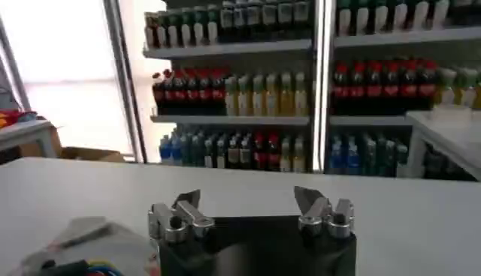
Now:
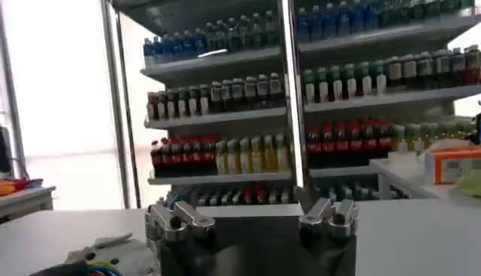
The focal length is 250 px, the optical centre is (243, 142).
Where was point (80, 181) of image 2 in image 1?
[83, 111]
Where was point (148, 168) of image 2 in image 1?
[150, 103]
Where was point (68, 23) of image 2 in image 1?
out of view
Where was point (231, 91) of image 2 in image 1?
[246, 15]
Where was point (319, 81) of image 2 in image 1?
[358, 6]
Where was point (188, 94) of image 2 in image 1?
[192, 17]
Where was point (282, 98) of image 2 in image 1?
[309, 27]
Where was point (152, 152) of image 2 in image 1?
[153, 86]
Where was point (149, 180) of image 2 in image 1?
[152, 117]
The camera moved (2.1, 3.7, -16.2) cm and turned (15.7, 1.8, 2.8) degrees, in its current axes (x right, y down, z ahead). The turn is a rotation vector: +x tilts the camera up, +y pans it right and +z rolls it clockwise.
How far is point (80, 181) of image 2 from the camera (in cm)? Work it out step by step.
Same point in image 1: (83, 111)
Lens distortion: small
Corrected for the turn = (83, 111) rotated by (-15.7, -1.8, -2.8) degrees = (71, 188)
Parallax in x = 71 − 80 = -9 px, too small to triangulate
Depth ≈ 247.3 cm
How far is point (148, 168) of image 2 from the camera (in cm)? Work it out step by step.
Same point in image 1: (150, 103)
Lens distortion: small
Corrected for the turn = (150, 103) rotated by (-15.7, -1.8, -2.8) degrees = (141, 177)
Parallax in y = 177 − 168 = 9 px, too small to triangulate
Depth ≈ 227.2 cm
